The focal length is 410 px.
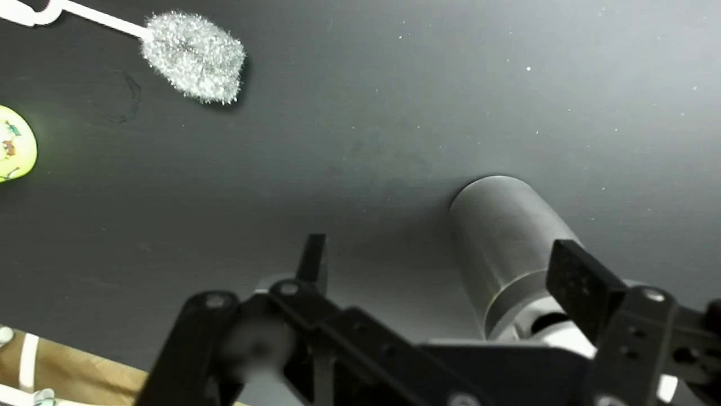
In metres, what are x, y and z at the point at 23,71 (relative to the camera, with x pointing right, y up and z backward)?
(-0.364, 0.143, -0.444)

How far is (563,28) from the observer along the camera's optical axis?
1.200ft

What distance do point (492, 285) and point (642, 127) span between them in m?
0.252

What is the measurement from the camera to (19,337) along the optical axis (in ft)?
5.209

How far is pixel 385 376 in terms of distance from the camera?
78 mm

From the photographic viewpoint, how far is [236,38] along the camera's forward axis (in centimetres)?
40.4

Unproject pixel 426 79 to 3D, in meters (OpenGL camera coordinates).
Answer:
(0.060, 0.119, -0.394)

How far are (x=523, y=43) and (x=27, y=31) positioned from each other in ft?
1.628

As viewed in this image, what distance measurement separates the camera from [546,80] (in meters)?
0.380

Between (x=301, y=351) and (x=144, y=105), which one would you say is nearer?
(x=301, y=351)

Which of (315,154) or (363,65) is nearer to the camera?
(363,65)

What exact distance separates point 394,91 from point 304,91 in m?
0.089

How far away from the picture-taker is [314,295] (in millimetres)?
112

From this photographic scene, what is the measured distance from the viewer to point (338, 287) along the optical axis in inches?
18.74

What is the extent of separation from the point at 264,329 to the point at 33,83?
0.497 metres

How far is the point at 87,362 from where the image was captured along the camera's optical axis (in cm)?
165.2

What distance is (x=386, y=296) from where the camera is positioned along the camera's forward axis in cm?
47.2

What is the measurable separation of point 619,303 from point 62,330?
0.648m

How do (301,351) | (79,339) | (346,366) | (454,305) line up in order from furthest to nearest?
(79,339) > (454,305) > (301,351) > (346,366)

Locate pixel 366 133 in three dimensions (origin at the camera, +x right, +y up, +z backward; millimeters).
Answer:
(4, 72, -417)

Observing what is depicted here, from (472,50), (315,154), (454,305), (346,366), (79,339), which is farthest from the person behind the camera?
(79,339)

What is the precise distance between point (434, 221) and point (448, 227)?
1.6 cm

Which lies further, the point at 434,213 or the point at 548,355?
the point at 434,213
